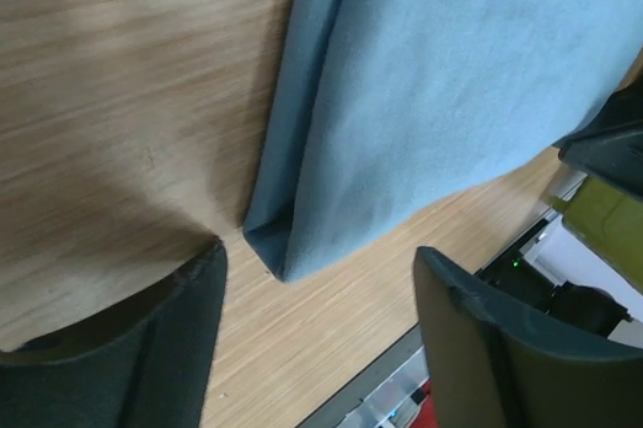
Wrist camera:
Say whether the cloth located at (464, 25) is left of the gripper. Answer yes or no.
No.

How far away along the pointing direction is the cloth located at (464, 25) from the gripper fingertips, in m?
0.044 m.

